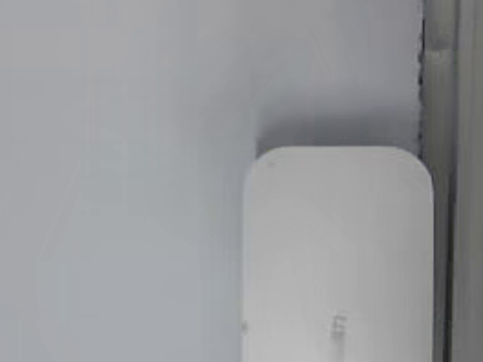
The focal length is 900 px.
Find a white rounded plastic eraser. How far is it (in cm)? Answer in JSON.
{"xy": [337, 229], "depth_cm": 29.1}
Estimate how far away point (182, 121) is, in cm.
30.9
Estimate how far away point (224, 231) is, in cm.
31.1
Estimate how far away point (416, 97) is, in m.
0.306
